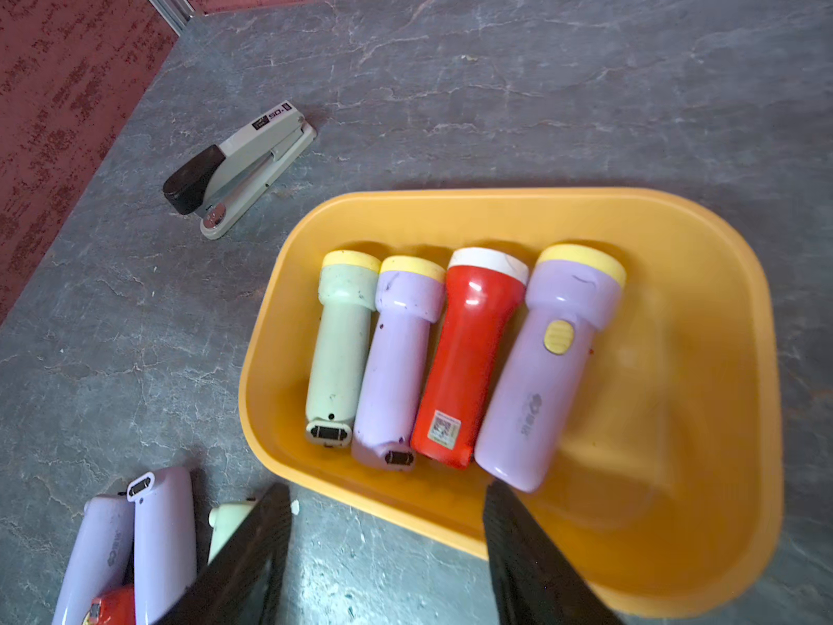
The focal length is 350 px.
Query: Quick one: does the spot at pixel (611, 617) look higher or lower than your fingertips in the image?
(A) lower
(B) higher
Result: (A) lower
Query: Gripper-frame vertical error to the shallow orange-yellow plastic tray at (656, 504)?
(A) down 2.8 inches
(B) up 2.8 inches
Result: (A) down 2.8 inches
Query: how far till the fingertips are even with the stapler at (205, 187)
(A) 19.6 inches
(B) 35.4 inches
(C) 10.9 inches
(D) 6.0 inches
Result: (C) 10.9 inches
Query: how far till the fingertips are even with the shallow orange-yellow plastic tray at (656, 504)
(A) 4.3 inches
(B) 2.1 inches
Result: (B) 2.1 inches
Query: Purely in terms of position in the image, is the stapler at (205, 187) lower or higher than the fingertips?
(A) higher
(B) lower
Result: (A) higher
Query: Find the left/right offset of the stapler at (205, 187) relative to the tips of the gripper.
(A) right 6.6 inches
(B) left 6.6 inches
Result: (B) left 6.6 inches
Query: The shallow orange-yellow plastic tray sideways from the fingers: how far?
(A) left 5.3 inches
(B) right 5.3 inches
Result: (B) right 5.3 inches
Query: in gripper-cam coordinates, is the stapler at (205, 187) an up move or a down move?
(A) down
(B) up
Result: (B) up
